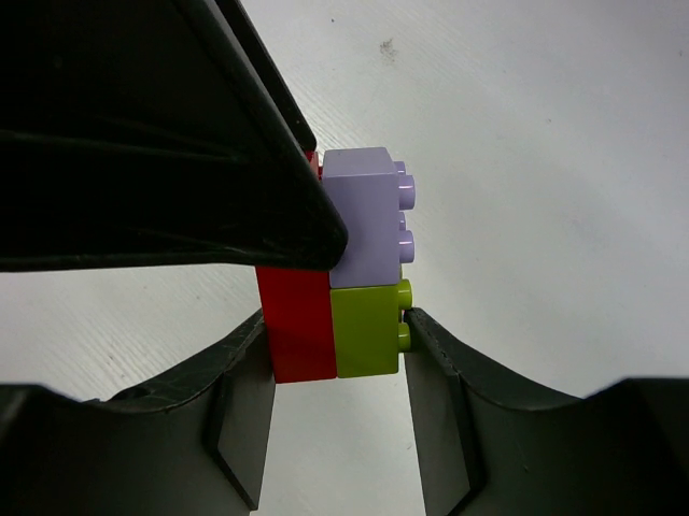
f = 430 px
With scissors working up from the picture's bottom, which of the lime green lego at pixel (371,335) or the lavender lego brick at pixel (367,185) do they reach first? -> the lime green lego
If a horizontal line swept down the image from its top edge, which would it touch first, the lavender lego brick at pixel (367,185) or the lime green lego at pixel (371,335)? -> the lavender lego brick
